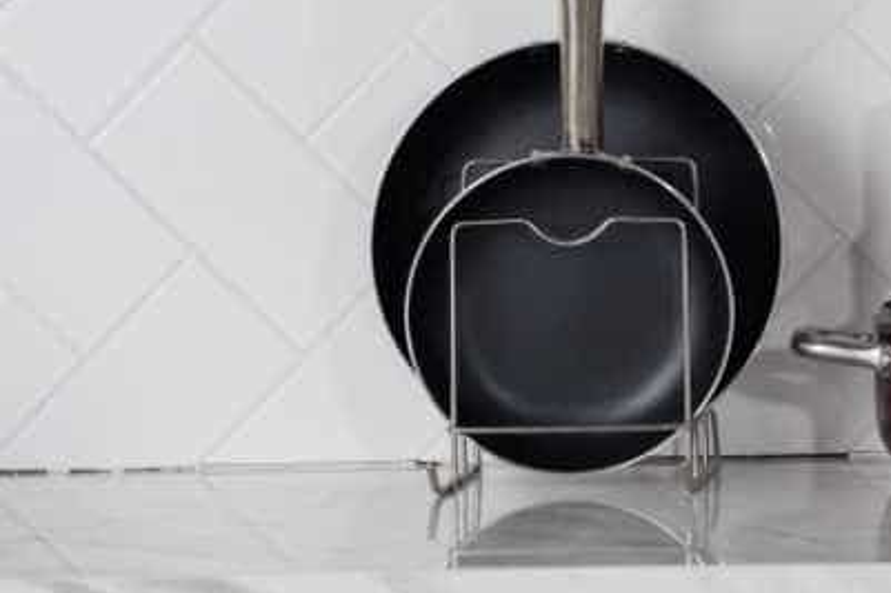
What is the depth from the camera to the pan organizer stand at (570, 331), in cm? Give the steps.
Opposite edges: (405, 312), (736, 312)
Real size across the view ≈ 20.8 cm
Size in pixels = 736 - 405 = 331 px
Focal length ≈ 4430 px
Depth = focal length * real size / size in pixels = 4430 * 20.8 / 331 = 278.4 cm
